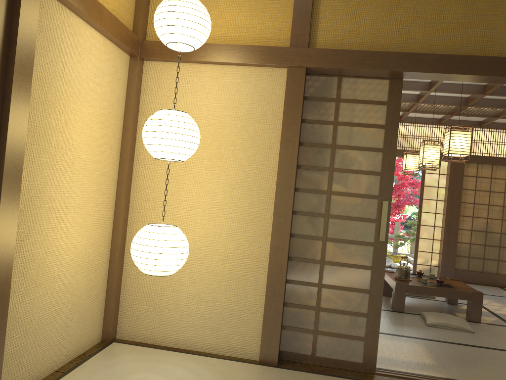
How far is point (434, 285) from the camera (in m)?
5.447
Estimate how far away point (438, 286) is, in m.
5.333
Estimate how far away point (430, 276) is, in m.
6.014
